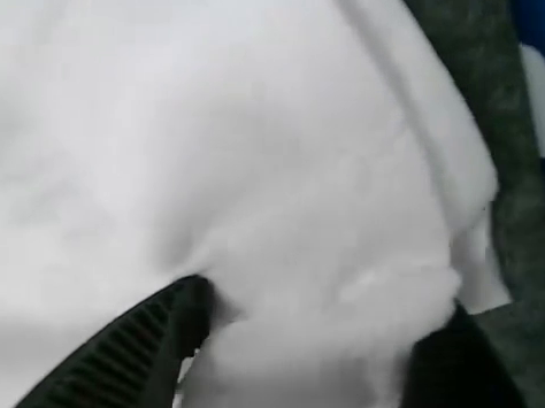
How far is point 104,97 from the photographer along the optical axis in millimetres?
117

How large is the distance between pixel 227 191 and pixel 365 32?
0.148 feet

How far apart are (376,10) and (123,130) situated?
0.06 meters

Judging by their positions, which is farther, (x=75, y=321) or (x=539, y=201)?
(x=75, y=321)

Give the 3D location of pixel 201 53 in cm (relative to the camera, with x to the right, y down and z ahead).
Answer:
(-1.5, -3.2, 11.1)

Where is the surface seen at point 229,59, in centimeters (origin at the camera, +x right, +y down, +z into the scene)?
(-0.9, -3.0, 11.0)

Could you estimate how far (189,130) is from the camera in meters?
0.12

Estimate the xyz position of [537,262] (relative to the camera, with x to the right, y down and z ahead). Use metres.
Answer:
(0.054, 0.012, 0.111)

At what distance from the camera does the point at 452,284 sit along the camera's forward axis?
4.59 inches

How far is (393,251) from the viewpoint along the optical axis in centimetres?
12.1

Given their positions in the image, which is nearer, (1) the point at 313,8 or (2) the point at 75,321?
(1) the point at 313,8

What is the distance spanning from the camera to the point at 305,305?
0.417 feet

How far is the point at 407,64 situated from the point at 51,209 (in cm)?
8.9

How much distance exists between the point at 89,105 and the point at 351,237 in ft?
0.22

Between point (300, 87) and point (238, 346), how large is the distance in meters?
0.06

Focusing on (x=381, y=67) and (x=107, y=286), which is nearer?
(x=381, y=67)

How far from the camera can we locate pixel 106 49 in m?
0.11

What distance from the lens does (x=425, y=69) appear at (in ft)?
0.34

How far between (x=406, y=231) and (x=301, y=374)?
4.4 centimetres

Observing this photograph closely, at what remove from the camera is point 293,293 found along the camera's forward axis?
12.8 cm

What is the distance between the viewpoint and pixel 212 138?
117 mm
